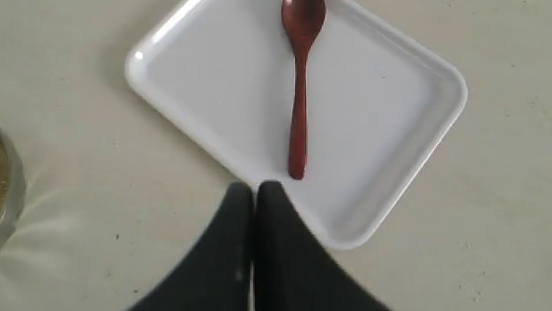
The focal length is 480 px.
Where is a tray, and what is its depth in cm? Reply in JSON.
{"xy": [214, 68], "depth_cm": 44.0}
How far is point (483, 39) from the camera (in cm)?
44.1
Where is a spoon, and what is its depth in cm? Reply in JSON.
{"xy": [303, 12], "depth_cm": 44.4}
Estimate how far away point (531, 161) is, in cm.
40.2
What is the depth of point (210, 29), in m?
0.454
